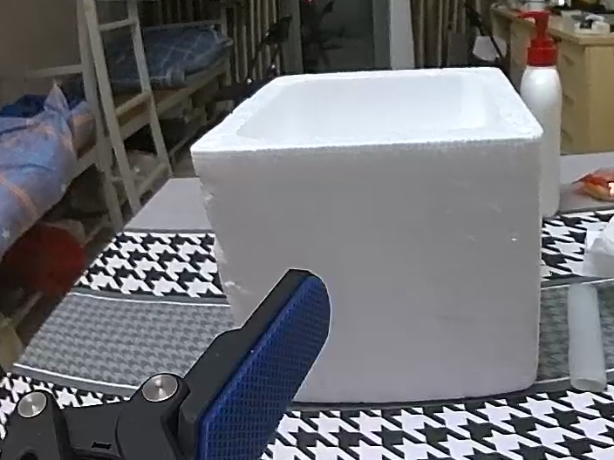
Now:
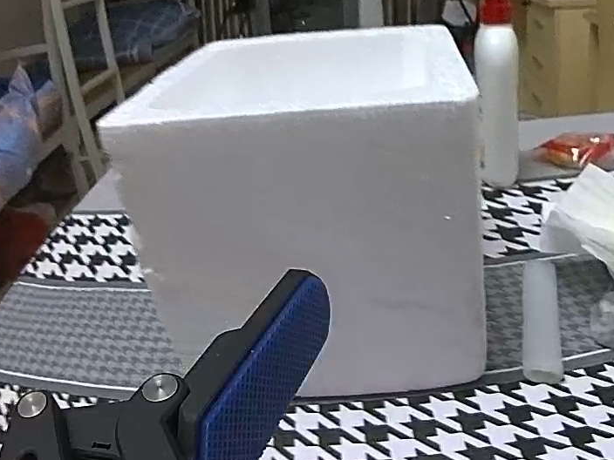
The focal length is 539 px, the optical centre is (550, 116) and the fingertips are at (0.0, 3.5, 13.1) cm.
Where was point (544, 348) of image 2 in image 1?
[589, 361]
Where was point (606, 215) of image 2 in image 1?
out of view
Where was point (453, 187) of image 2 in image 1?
[516, 215]
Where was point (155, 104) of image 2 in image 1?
[242, 132]
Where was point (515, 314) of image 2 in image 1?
[561, 332]
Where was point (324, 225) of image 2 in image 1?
[391, 245]
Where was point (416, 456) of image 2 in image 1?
[474, 454]
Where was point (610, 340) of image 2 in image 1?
out of view
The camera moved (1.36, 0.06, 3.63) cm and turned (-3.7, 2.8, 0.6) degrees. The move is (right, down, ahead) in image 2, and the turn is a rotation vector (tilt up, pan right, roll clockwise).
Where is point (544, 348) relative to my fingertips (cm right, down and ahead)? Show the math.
Match in image 1: (589, 361)
Lens distortion: too large to triangulate
Estimated depth ≈ 28.4 cm
Right of the camera ≈ -0.4 cm
Down from the camera ≈ 13.1 cm
From the fingertips = (right, down, depth) − fingertips = (-0.4, 13.1, 28.4) − (0.0, 3.5, 13.1) = (-0.4, 9.6, 15.3) cm
Between the fingers? no
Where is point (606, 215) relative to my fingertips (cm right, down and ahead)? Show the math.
Match in image 1: out of view, so can't triangulate
Estimated depth ≈ 32.2 cm
Right of the camera = (x − centre x) × depth ÷ focal length = (606 − 550) × 32.2 ÷ 539 = 3.3 cm
Down from the camera = (y − centre y) × depth ÷ focal length = (215 − 116) × 32.2 ÷ 539 = 5.9 cm
From the fingertips = (right, down, depth) − fingertips = (3.3, 5.9, 32.2) − (0.0, 3.5, 13.1) = (3.3, 2.4, 19.1) cm
Between the fingers? no
